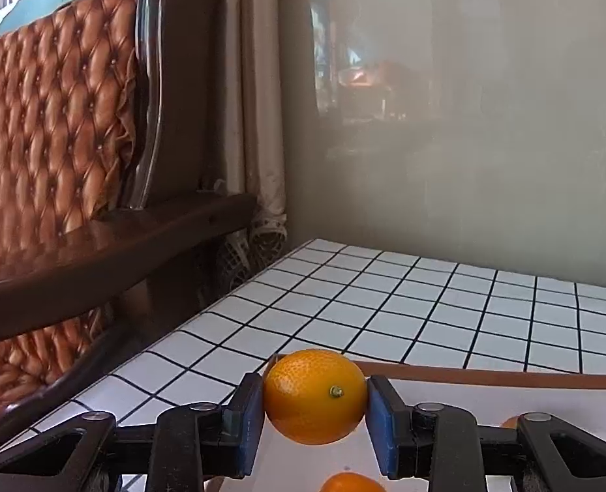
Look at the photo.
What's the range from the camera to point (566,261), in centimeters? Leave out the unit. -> 53.4
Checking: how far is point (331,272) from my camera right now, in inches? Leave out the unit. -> 21.3
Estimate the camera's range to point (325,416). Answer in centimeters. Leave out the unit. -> 13.6
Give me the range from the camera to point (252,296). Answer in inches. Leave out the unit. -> 19.2
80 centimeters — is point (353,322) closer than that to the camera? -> yes
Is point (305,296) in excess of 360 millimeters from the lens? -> yes
